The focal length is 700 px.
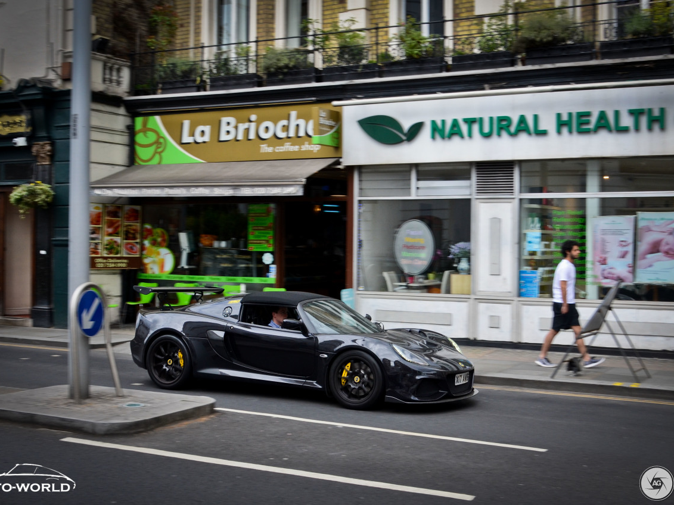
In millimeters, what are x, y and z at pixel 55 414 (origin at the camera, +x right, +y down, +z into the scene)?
(-2669, 1541, 6712)

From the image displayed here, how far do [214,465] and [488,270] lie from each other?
28.3 feet

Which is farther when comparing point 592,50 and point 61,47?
point 61,47

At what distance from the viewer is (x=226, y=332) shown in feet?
28.2

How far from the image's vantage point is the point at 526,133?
12729mm

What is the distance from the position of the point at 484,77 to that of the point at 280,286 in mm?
6094

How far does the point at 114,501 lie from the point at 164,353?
14.1ft

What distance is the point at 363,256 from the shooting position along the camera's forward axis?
14.5 metres

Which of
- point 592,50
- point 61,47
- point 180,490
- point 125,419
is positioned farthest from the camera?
point 61,47

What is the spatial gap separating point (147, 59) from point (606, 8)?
1040 centimetres

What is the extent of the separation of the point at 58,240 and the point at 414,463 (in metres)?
12.1

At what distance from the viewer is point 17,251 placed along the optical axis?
17.0 metres

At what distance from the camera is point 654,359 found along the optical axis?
38.6ft

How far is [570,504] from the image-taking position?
4866mm

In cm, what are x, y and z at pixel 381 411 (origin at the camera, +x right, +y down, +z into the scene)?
(49, 177, 785)

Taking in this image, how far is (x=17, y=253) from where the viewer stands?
1698 cm

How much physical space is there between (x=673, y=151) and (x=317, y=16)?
805 cm

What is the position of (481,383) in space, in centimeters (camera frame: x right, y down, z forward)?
(208, 188, 1010)

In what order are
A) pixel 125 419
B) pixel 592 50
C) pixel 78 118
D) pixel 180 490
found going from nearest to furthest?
pixel 180 490
pixel 125 419
pixel 78 118
pixel 592 50

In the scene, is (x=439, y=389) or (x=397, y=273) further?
(x=397, y=273)

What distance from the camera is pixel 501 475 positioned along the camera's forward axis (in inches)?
216

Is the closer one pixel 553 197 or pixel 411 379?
pixel 411 379

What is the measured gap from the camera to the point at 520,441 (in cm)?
661
